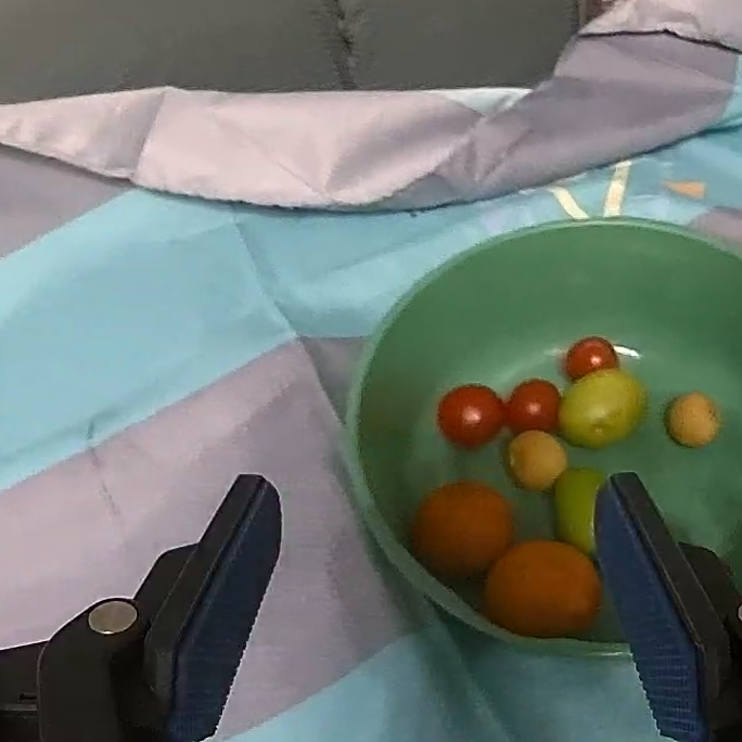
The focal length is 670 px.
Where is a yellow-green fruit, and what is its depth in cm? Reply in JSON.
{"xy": [606, 404], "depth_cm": 29.8}
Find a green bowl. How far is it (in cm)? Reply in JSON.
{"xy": [691, 316], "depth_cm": 32.0}
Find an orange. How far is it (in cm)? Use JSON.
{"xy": [540, 590], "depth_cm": 23.2}
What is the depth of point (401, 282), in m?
0.40
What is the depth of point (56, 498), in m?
0.29
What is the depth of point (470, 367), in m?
0.33
